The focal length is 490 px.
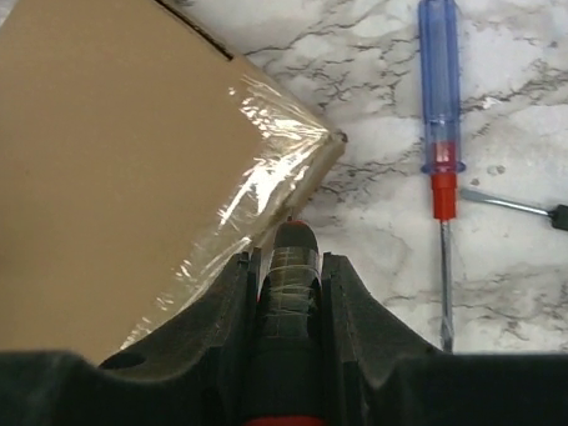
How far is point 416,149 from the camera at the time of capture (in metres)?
0.275

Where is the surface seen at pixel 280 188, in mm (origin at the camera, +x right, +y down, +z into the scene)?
(-1, -12, 232)

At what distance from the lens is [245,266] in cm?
13.0

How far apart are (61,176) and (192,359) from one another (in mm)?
220

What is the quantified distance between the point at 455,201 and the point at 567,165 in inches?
2.57

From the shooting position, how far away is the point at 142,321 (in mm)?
255

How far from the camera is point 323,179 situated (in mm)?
289

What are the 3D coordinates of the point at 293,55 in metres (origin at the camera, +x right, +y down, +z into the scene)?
(0.006, -0.094, 0.290)

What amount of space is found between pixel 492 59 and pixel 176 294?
21.0 centimetres

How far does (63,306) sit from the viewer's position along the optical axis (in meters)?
0.267

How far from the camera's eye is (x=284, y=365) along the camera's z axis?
0.331 ft

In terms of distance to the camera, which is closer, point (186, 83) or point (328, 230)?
point (186, 83)

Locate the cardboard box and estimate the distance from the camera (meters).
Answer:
[89,156], 0.259 meters

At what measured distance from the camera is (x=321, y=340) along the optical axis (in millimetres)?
111

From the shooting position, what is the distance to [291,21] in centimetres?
29.0

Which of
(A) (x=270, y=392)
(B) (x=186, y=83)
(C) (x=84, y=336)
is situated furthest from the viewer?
(C) (x=84, y=336)

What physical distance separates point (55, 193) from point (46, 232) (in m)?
0.022
